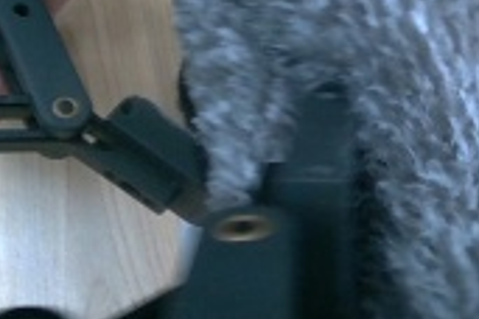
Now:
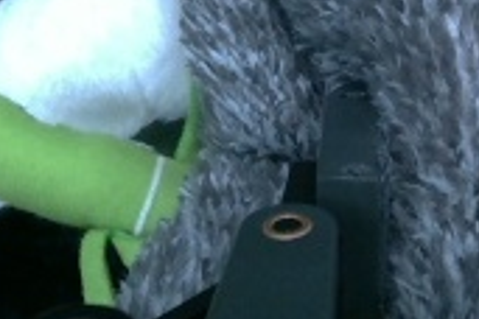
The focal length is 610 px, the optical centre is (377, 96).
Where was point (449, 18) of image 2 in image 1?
moved
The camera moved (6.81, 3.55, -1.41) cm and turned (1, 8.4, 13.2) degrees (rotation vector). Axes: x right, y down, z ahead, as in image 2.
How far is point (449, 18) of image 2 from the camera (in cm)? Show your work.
Match in image 1: it moved, so can't triangulate
Depth by eye ~ 8.9 cm
